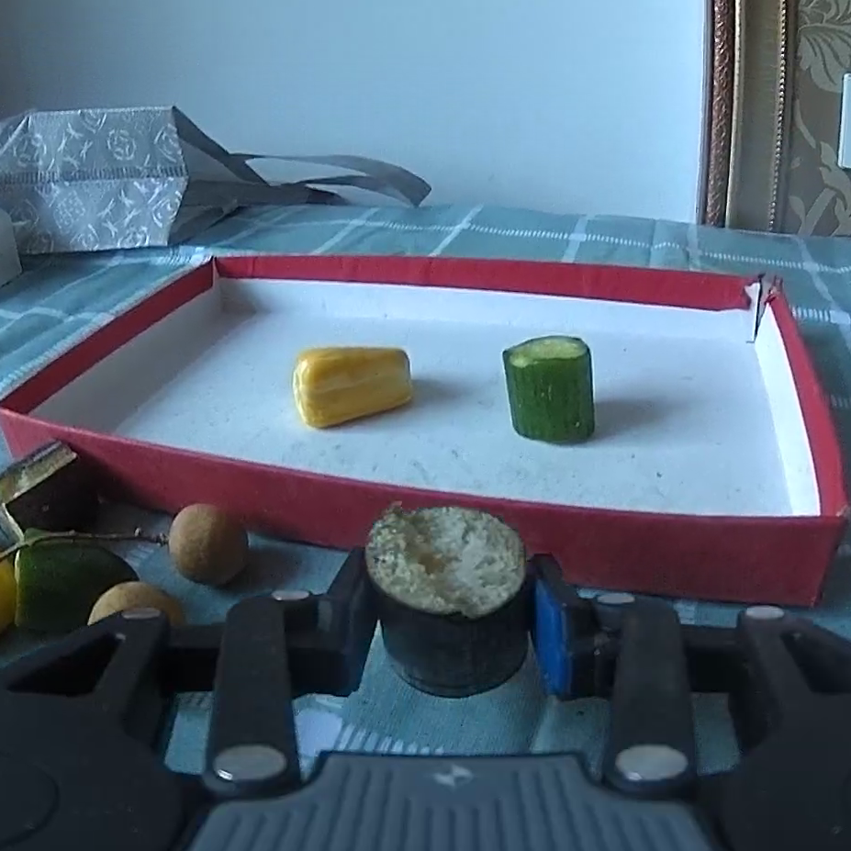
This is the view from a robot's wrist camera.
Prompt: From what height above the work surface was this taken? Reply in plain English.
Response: The camera is at 151 mm.

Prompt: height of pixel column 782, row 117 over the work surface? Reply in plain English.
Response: Its height is 91 mm.

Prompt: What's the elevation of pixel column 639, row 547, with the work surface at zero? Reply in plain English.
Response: It's 22 mm up.

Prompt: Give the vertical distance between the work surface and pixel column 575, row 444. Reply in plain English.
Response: It's 0 mm up.

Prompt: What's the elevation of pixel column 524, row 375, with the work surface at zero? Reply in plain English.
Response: It's 30 mm up.

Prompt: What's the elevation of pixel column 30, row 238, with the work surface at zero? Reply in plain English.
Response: It's 25 mm up.

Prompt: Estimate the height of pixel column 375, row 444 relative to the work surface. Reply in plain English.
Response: It's 0 mm up.

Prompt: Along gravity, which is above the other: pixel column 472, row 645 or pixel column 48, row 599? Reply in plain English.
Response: Pixel column 472, row 645 is higher.

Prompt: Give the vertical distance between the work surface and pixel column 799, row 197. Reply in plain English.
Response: It's 17 mm up.

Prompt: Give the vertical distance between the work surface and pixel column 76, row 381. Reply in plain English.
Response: Its height is 19 mm.

